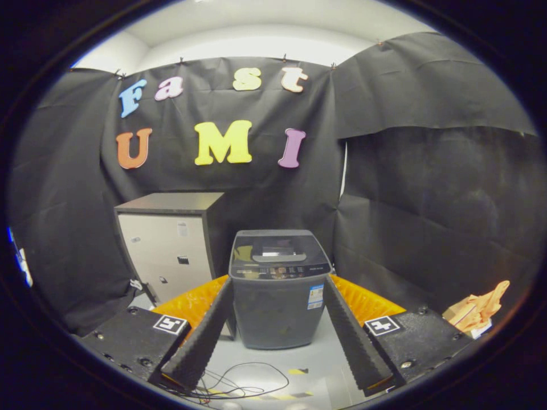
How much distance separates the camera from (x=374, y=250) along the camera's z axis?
2.829 ft

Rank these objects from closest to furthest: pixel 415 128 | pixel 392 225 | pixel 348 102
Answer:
pixel 415 128, pixel 392 225, pixel 348 102

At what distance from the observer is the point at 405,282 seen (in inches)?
25.32

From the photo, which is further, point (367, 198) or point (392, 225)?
point (367, 198)

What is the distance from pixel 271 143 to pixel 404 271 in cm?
112.6

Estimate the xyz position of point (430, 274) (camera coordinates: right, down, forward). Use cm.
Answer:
(68.5, 35.0, 51.6)

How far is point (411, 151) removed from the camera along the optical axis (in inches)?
24.42

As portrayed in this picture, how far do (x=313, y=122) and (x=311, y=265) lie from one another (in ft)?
3.333

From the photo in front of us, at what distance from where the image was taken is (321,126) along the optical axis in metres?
1.086

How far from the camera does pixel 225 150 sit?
41.33 inches

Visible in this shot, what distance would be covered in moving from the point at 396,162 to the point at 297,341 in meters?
1.188

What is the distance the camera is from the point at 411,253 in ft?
2.102

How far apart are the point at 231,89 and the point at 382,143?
100.5cm

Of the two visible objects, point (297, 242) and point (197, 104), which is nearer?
point (297, 242)

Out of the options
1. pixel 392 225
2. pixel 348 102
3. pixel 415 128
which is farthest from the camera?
pixel 348 102

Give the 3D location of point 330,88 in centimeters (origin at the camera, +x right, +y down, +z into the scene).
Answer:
(39.9, -97.2, 101.4)

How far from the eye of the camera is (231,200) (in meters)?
1.145

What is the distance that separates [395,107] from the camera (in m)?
0.601

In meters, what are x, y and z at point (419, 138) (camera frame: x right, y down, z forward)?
(0.643, -0.345, 0.562)

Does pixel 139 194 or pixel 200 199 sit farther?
pixel 139 194

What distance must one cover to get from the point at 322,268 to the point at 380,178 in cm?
60.6

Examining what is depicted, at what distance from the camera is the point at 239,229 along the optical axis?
119.9cm

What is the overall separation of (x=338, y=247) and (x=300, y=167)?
0.656 m
